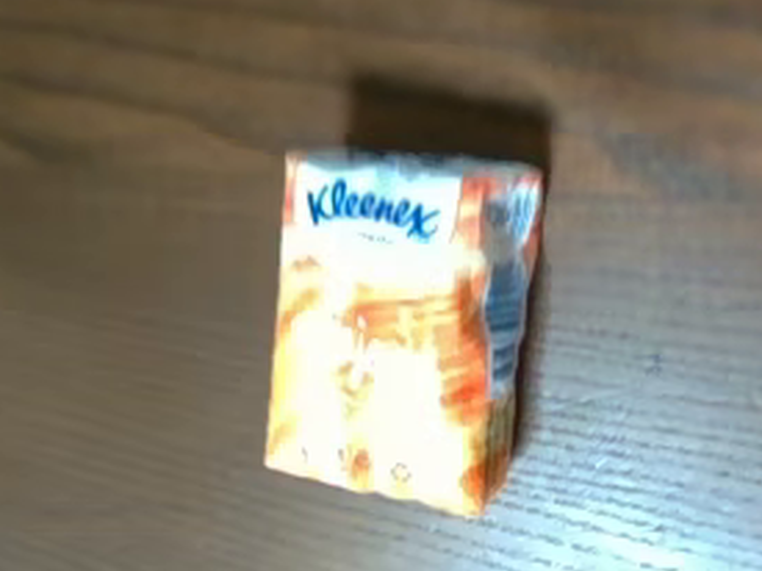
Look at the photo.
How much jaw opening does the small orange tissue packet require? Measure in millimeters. 52
